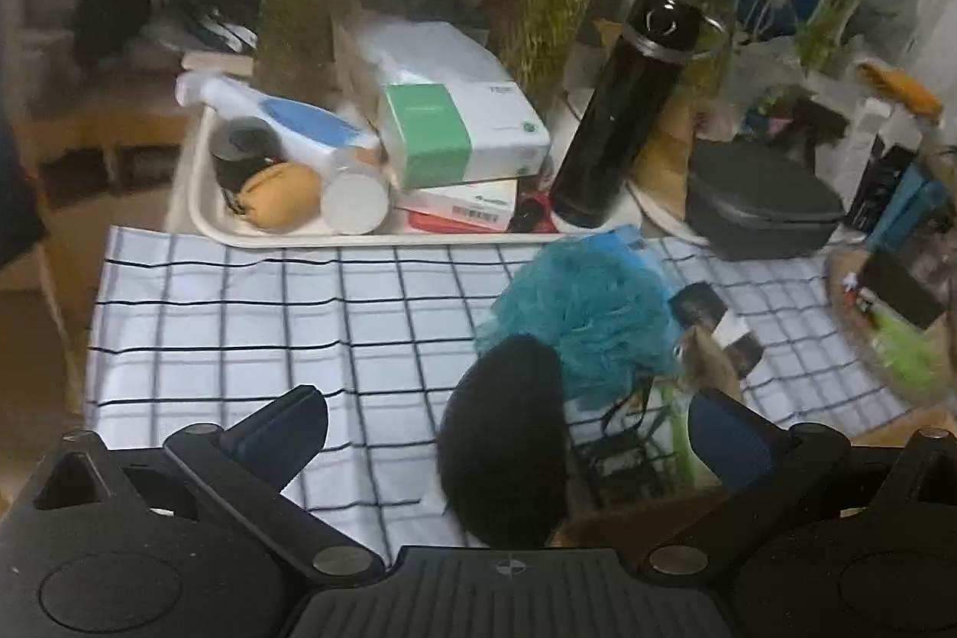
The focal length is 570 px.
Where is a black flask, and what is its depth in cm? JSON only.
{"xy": [656, 43], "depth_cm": 43.0}
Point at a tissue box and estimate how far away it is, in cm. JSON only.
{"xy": [444, 133], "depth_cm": 45.2}
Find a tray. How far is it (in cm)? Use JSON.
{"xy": [210, 216], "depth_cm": 41.1}
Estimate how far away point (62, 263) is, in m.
0.584
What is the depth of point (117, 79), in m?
0.629
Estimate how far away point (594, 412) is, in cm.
40.2
